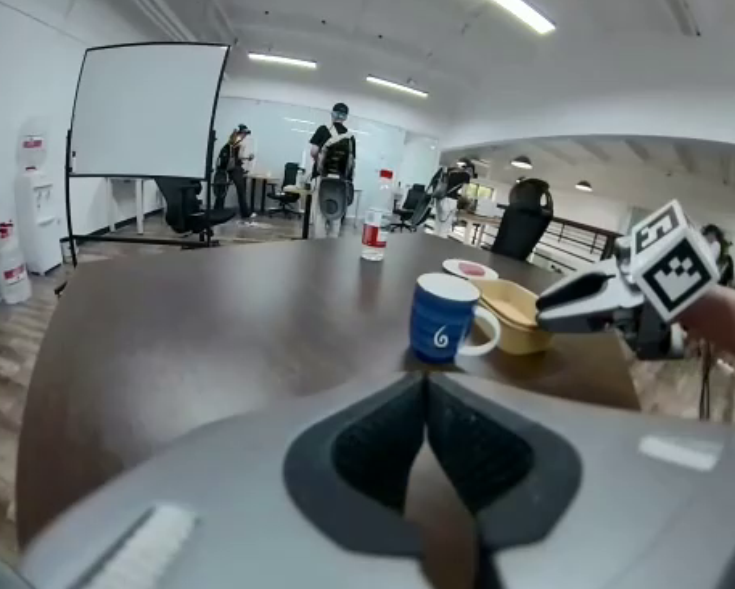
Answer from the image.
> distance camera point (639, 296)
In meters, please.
approx. 0.142 m
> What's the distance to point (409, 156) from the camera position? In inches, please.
approx. 197.3 in
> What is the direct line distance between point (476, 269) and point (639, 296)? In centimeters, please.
approx. 48.2 cm
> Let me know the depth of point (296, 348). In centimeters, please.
approx. 29.1 cm
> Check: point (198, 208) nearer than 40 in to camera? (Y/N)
N
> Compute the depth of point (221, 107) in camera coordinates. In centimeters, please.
approx. 380.9 cm
